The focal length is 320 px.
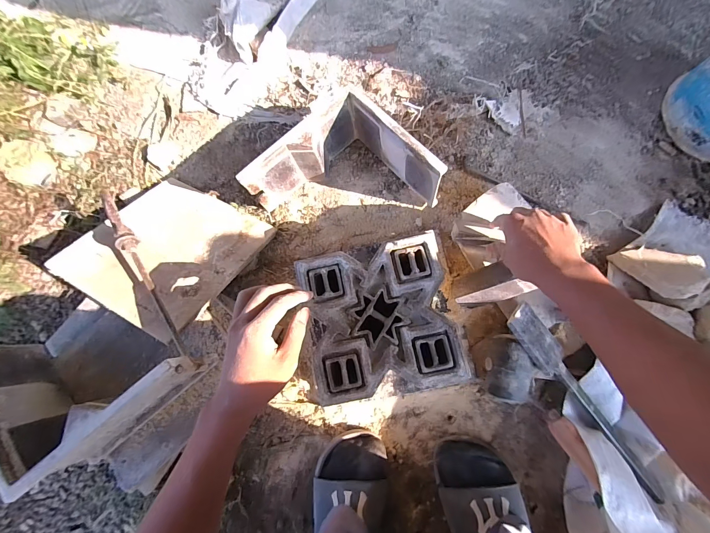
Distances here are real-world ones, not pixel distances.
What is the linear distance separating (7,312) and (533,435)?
3.101ft

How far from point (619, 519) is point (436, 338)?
0.960ft

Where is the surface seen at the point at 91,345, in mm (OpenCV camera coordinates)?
(-425, 128, 511)

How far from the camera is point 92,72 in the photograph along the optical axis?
66.5cm

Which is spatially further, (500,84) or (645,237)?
(500,84)

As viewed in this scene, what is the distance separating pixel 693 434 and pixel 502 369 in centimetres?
22.3

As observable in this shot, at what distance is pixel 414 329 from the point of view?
1.346ft

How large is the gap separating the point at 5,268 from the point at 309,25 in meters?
0.753

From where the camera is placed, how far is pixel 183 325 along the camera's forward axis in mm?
464

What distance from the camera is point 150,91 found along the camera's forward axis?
65.1 centimetres

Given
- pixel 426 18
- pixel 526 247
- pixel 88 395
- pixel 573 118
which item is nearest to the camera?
pixel 526 247

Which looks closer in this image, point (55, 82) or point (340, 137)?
point (340, 137)

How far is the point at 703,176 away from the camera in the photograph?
1.725 feet

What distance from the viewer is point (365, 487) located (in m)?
0.467

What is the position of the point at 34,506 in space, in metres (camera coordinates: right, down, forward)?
(-0.539, 0.403, 0.533)

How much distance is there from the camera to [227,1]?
60.2 centimetres

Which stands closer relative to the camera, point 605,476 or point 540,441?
point 605,476

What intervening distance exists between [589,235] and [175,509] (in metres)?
0.672

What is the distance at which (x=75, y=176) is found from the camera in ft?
2.040

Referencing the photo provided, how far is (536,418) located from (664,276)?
0.285 meters

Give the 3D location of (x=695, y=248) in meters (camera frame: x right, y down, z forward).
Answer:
(0.553, -0.030, 0.514)

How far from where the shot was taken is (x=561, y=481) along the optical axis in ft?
1.594

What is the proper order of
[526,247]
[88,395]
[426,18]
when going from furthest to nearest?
[426,18]
[88,395]
[526,247]
